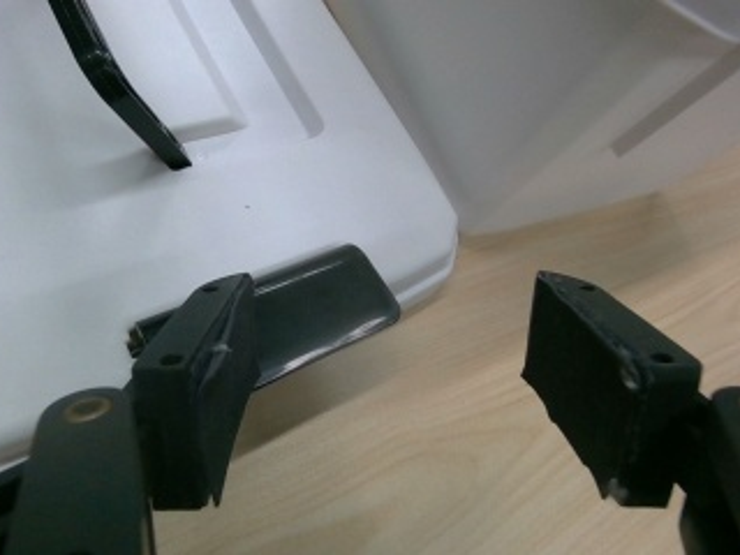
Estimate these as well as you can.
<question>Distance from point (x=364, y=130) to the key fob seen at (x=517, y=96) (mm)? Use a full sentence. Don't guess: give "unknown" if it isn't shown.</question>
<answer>unknown</answer>
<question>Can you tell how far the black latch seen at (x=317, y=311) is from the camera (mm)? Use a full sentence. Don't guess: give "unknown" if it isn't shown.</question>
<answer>The distance from the camera to the black latch seen at (x=317, y=311) comes out to 140 millimeters.</answer>
